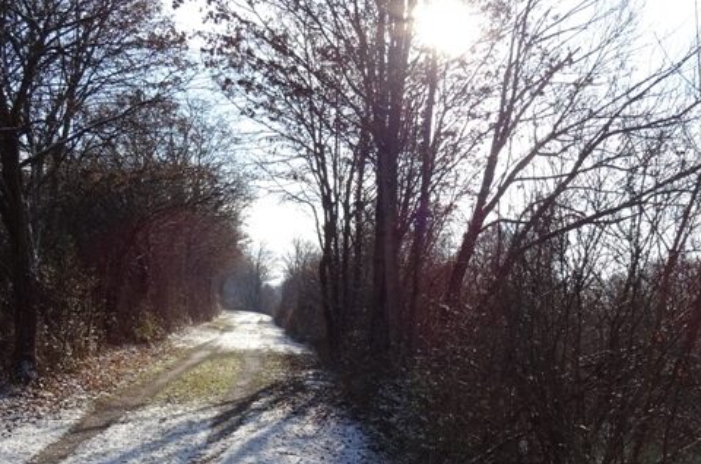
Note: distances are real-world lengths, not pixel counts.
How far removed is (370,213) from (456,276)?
1167 cm

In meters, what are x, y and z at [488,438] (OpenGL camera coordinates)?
(1.66, -2.49, -8.05)

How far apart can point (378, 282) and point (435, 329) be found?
5.03 m

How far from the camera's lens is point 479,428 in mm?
8205

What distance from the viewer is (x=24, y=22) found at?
14311 mm

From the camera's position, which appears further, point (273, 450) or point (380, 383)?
point (380, 383)

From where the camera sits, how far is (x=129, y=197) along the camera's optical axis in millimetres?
27571

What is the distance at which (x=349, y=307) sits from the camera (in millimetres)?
23752

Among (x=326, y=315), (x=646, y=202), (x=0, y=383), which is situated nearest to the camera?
(x=646, y=202)

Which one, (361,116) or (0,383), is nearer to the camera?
(0,383)

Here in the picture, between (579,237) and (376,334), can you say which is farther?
(376,334)

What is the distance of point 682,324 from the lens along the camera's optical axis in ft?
22.8

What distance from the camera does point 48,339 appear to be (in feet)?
52.1

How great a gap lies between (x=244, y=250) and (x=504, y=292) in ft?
201

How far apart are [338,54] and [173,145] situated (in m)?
17.5

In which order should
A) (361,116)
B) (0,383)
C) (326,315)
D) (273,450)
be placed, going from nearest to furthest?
(273,450), (0,383), (361,116), (326,315)

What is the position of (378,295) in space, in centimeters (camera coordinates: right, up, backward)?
(71, -156, -1674)

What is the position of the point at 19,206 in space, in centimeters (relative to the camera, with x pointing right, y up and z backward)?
(-651, 48, -1431)

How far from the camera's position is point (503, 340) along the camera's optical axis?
7516mm

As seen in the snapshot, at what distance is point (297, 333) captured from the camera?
4239 centimetres

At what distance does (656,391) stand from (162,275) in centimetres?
3214

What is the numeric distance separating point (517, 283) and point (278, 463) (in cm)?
473

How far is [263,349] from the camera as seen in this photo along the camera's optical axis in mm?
30561
